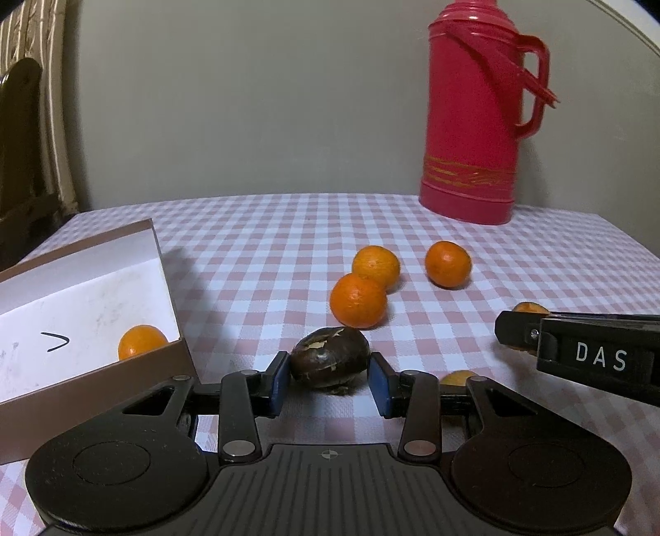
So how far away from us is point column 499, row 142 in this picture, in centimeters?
33.2 cm
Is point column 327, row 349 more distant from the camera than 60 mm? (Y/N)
Y
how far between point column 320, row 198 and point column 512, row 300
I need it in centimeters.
32.6 cm
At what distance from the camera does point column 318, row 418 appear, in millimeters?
148 mm
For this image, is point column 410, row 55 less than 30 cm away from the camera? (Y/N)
N
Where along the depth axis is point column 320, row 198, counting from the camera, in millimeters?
468 mm
